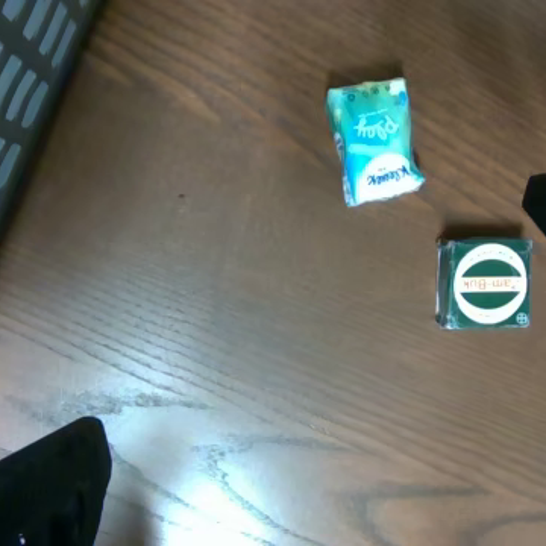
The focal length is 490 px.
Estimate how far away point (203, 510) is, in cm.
34.5
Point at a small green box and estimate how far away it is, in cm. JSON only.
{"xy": [484, 264], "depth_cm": 34.2}
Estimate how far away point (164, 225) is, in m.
0.33
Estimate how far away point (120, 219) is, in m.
0.32
